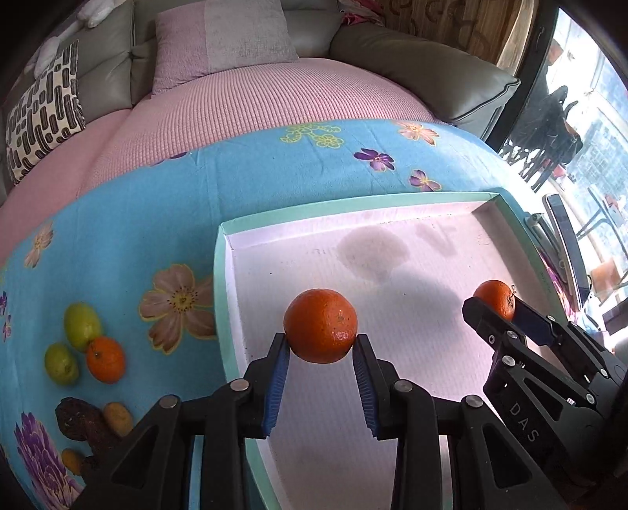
Estimate the distance from the camera to point (143, 376).

12.9 cm

Tell which is farther away: point (316, 173) or point (346, 242).

point (316, 173)

Given 38 cm, is point (402, 327) nearer the camera than that? Reply YES or NO.

YES

Can you tell how far point (165, 230) is from the camera?

18.7 cm

Give an estimate of the distance between point (316, 173) and point (402, 327).

16.8 cm

Estimate the distance from the camera to point (304, 321).

10.8 cm

Tell me how far into the scene point (396, 175) sits, measured from the camera.

24.0 cm

